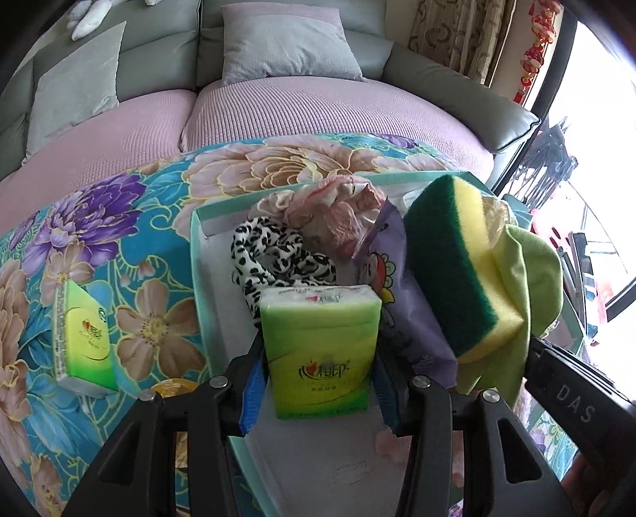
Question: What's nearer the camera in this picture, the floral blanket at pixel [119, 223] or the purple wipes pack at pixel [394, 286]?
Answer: The purple wipes pack.

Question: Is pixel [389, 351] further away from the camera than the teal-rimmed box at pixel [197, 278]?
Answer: No.

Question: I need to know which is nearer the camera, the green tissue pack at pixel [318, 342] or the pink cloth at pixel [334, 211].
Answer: The green tissue pack.

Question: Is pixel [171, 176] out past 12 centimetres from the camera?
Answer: Yes.

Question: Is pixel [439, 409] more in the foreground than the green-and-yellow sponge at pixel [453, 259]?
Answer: Yes.

